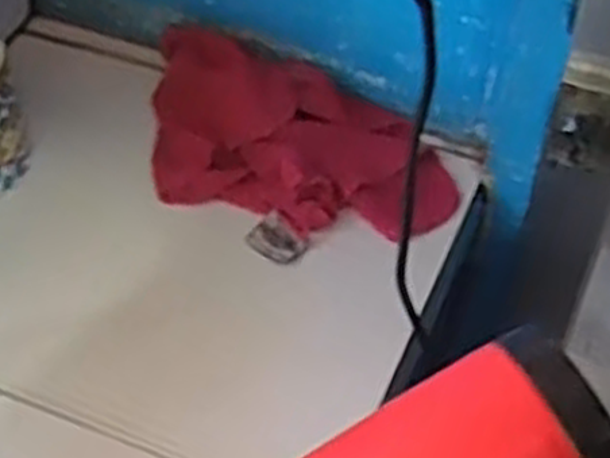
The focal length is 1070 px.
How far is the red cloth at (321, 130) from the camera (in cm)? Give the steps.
Edges: (153, 110), (456, 185)
Physical span ≈ 22.0 cm
Span in the image = √((456 - 153)² + (185 - 110)²) = 312 px
Distance from the camera = focal length · physical span / span in the image = 1070 · 22.0 / 312 = 75.4 cm
